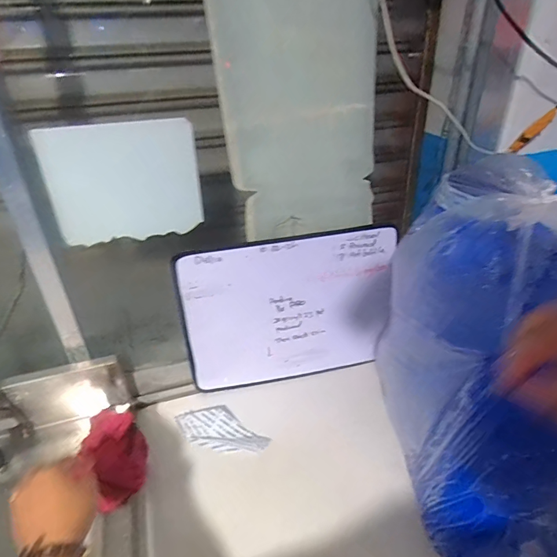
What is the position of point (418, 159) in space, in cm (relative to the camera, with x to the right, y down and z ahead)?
(31.5, -26.7, 91.1)

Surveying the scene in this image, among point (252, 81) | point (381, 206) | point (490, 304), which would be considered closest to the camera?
point (490, 304)

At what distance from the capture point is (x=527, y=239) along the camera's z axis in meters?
0.374

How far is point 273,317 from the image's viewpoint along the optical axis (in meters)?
0.732

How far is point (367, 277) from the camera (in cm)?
74.6

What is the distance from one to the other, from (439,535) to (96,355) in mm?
578

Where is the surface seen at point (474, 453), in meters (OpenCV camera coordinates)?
(0.197, 0.176, 0.407)

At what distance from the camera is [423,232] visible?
508mm

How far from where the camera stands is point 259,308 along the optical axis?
72.0cm

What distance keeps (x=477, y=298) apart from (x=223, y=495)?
19.09 inches

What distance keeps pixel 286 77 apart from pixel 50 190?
360mm

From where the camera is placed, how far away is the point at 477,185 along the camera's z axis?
0.487 m

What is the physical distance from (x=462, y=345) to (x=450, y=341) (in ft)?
0.055

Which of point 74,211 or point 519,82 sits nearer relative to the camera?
point 74,211

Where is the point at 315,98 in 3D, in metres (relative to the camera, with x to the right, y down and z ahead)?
(0.053, -0.253, 0.571)

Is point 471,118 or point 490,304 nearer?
point 490,304

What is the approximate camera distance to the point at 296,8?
520 millimetres

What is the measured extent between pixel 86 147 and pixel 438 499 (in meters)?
0.623

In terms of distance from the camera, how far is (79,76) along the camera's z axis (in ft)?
2.321

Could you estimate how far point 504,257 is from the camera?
0.377 m

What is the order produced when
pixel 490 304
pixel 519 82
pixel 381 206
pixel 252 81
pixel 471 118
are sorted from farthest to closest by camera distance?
pixel 381 206 > pixel 471 118 > pixel 519 82 > pixel 252 81 > pixel 490 304

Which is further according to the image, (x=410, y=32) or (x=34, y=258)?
(x=410, y=32)

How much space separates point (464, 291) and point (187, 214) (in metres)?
0.402
